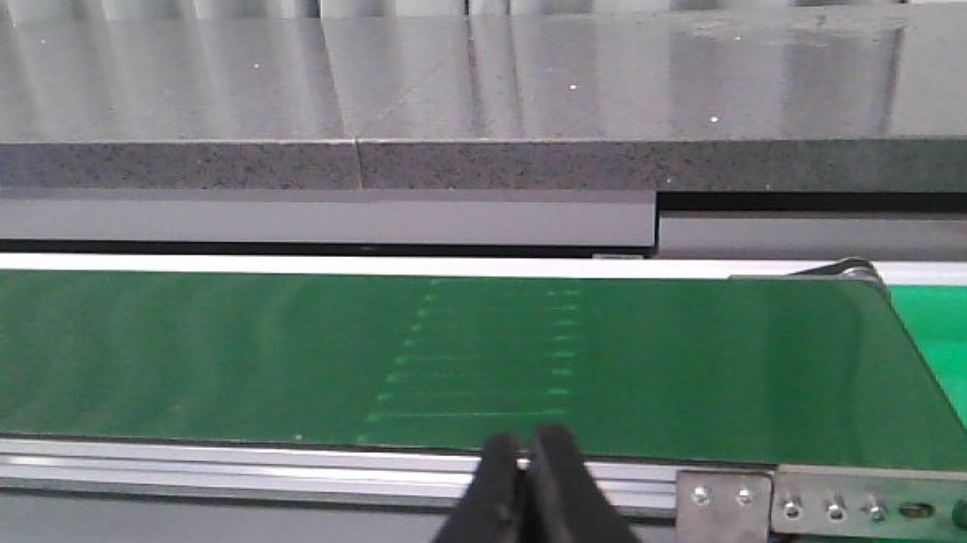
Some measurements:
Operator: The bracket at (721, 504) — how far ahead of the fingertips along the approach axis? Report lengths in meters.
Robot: 0.144 meters or so.
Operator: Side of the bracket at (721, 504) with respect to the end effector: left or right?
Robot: Right.
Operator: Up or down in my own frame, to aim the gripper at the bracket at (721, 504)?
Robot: It's down.
